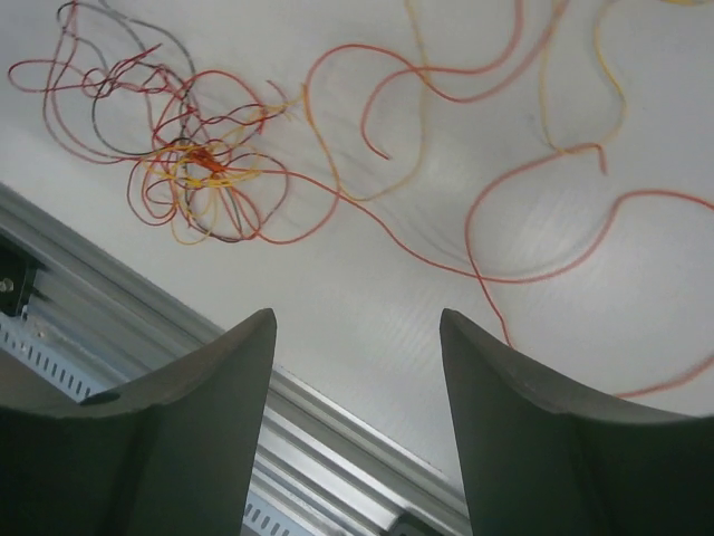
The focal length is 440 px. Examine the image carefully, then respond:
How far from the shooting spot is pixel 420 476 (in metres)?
0.36

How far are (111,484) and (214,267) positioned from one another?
0.33 meters

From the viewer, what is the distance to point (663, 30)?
0.26m

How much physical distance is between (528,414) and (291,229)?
29.3cm

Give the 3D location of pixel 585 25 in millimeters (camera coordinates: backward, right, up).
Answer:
(-269, 138, 153)

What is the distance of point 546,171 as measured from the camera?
29.2 cm

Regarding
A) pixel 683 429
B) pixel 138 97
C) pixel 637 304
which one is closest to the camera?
pixel 683 429

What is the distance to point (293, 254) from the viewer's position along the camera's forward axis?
1.149 ft

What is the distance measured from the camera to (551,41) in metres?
0.28

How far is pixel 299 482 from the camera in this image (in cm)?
39.4

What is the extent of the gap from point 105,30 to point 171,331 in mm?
256

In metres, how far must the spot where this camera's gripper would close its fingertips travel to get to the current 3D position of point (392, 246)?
0.18

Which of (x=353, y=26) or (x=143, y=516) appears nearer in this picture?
(x=143, y=516)

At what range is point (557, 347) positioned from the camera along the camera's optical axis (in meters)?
0.32

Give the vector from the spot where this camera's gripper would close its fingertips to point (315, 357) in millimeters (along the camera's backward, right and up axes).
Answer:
(-217, -38, -54)

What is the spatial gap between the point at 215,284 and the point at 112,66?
0.649 ft

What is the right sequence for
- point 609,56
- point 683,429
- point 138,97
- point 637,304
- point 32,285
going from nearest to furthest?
point 683,429 → point 609,56 → point 637,304 → point 138,97 → point 32,285

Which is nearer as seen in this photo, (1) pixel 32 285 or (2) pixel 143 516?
(2) pixel 143 516

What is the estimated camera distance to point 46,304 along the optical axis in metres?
0.42

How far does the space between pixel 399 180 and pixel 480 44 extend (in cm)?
10.2

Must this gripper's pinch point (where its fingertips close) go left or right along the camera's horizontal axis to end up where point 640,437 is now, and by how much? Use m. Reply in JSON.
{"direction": "right", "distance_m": 0.030}

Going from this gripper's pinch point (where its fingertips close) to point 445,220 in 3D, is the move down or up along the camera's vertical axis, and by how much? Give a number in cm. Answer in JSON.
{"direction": "up", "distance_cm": 5.5}

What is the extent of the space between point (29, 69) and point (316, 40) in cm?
26.4

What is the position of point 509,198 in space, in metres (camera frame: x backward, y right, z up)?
(-0.301, 0.102, 0.051)

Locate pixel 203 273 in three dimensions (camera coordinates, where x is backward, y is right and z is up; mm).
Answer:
(-374, -136, -1)

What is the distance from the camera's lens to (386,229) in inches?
12.91
